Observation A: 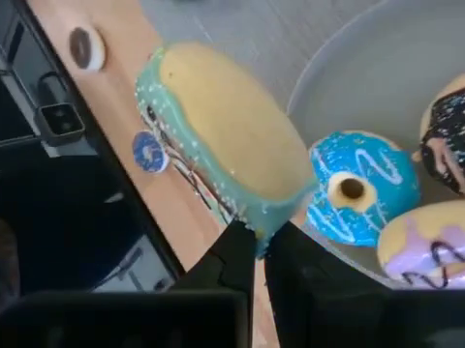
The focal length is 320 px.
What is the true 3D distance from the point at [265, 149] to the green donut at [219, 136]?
Somewhere around 1.4 centimeters.
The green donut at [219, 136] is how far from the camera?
That's 9.0 centimeters.
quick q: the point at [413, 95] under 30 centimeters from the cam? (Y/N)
Y
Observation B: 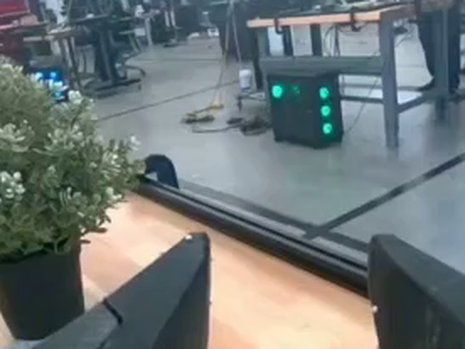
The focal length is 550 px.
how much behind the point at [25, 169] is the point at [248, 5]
The gap is 379.8 centimeters.
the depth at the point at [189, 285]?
Its depth is about 8.3 centimeters.
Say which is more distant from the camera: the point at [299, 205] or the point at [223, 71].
The point at [223, 71] is more distant.
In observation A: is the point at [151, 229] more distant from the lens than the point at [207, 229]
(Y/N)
Y
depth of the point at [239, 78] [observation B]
Looks like 454.0 centimeters.
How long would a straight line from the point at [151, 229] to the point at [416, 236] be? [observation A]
I get 32.9 centimeters.
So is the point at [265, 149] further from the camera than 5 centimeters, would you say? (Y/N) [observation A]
Y
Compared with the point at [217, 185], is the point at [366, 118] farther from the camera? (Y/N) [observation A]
Y
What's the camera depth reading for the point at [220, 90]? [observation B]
I'd say 488.2 centimeters.
